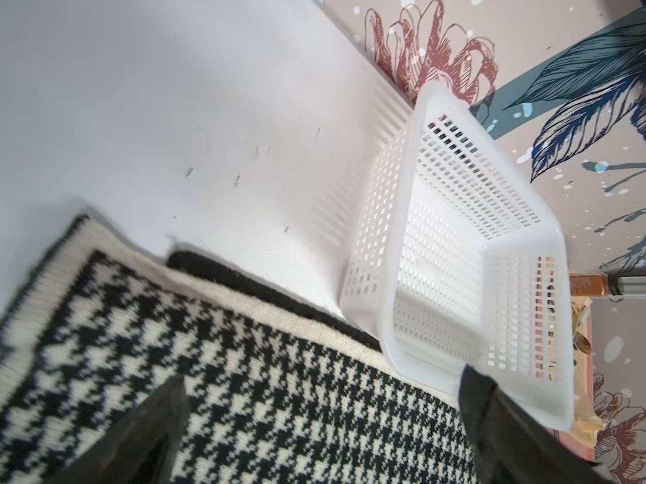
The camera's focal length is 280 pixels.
[request] you're the gripper. is the basket at pixel <456, 285> less than 26 cm from your fingertips?
A: Yes B: No
[reply] B: No
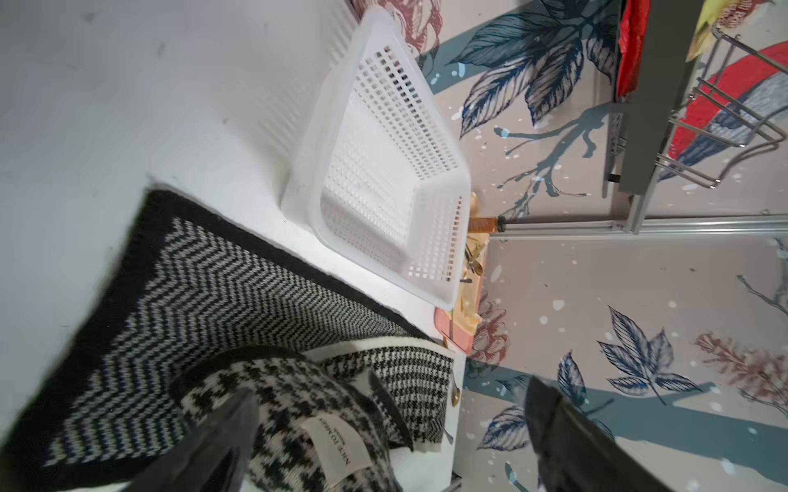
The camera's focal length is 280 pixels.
[request] you're the gripper. is the basket at pixel <379, 185> less than 100 cm from your fingertips?
A: No B: Yes
[reply] B: Yes
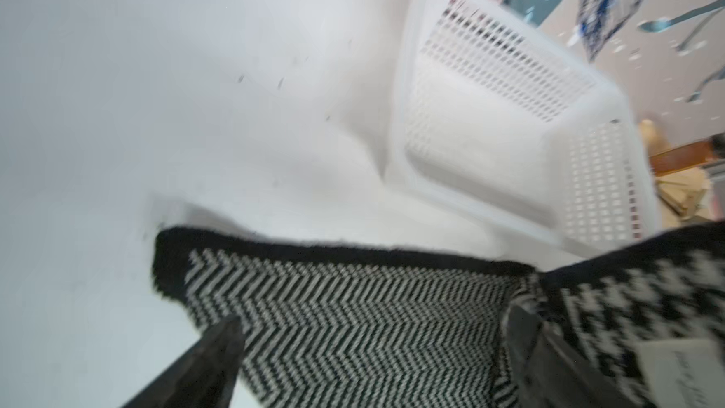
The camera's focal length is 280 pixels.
[request] you're the gripper. is the basket at pixel <516, 143> less than 90 cm from your fingertips?
A: No B: Yes
[reply] B: Yes
